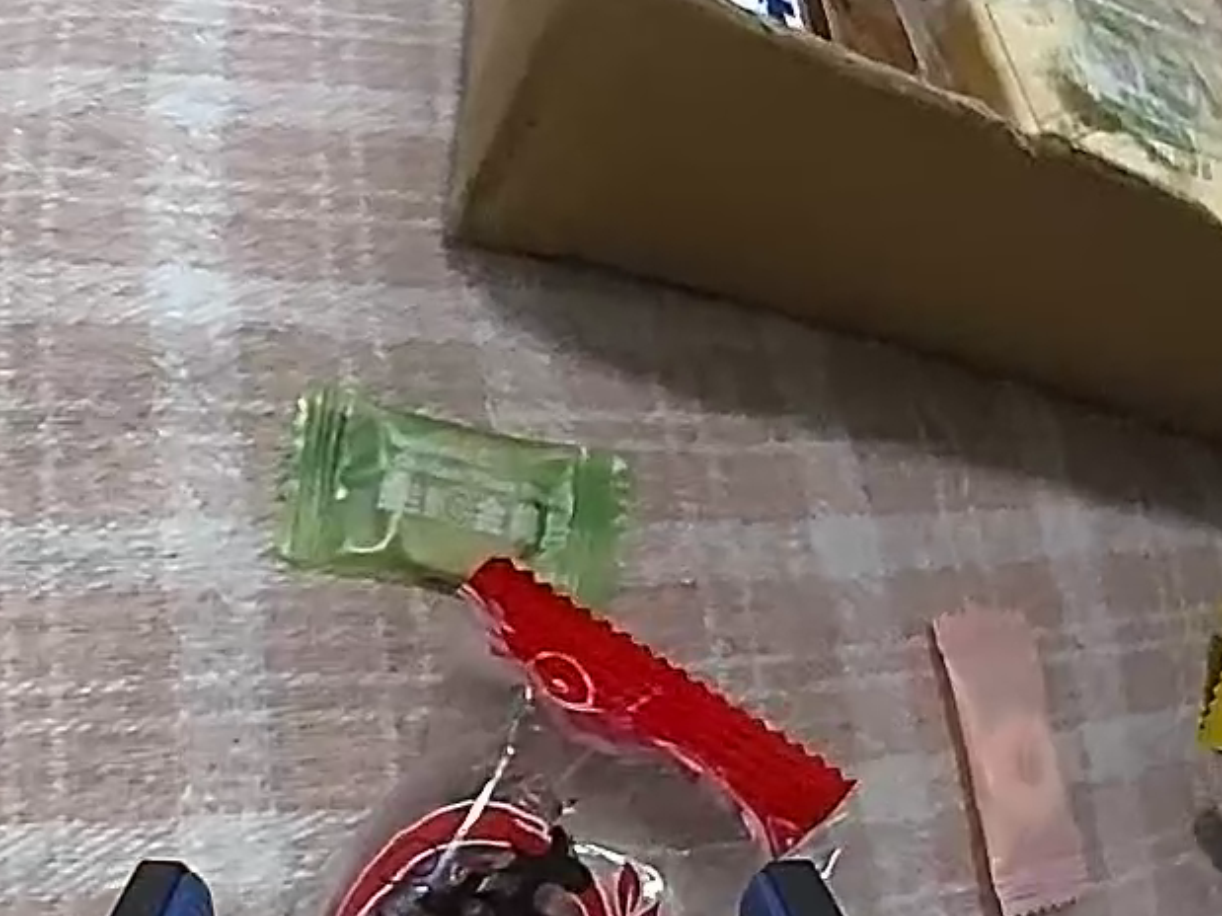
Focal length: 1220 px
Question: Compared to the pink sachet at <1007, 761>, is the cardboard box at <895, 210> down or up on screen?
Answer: Up

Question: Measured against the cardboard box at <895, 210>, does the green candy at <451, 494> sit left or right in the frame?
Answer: Left

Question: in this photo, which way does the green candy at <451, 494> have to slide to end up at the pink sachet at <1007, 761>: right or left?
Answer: Right

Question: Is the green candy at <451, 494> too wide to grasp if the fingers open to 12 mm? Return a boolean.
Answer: True

